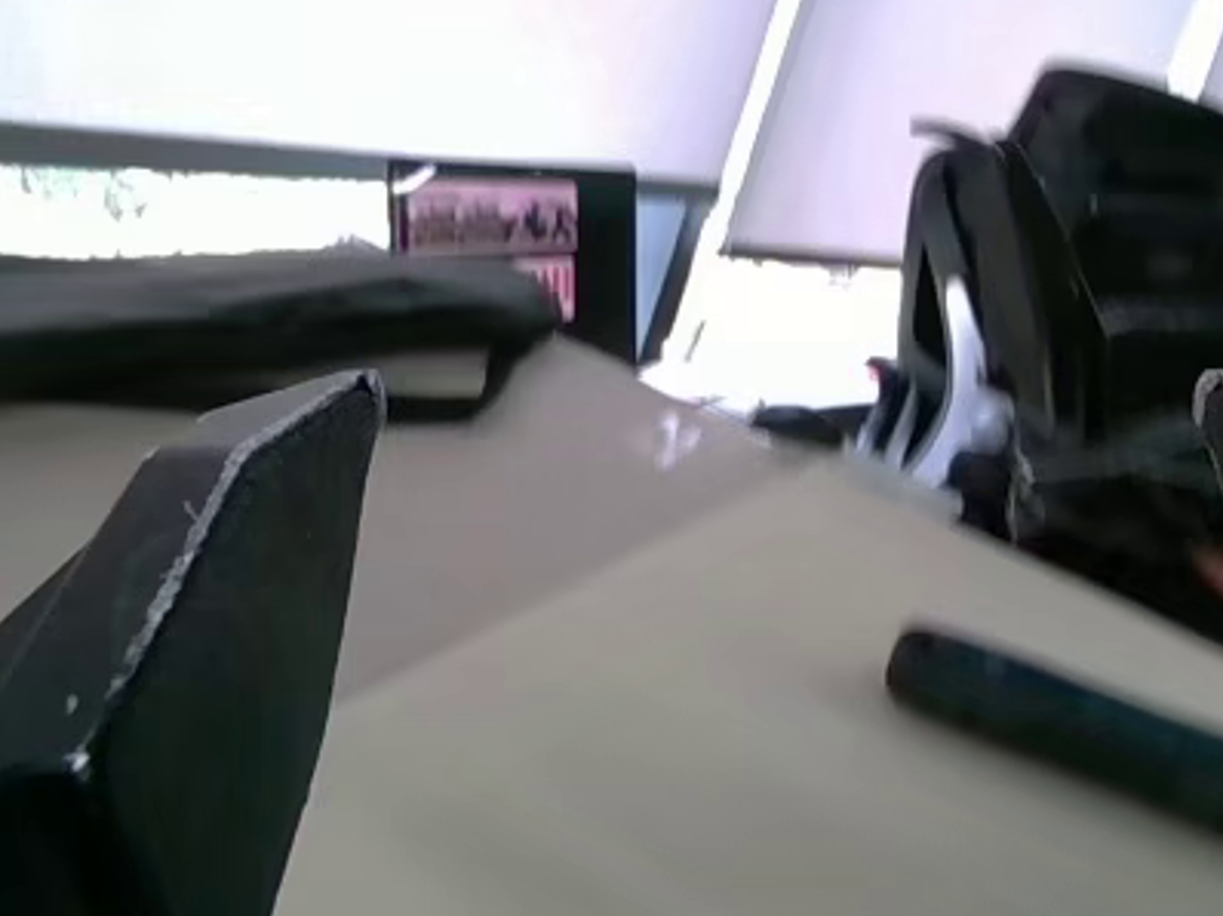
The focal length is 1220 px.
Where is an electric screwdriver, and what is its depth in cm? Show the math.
Pixel: (1101, 733)
Edge pixels: (1086, 779), (1119, 697)
Span in the image = √((1119 − 1086)² + (779 − 697)²) = 88 px
Physical span ≈ 3.5 cm
Depth = focal length × physical span / span in the image = 1220 × 3.5 / 88 = 48.5 cm
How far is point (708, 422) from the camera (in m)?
0.75
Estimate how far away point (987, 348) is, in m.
0.24
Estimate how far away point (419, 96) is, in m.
1.02
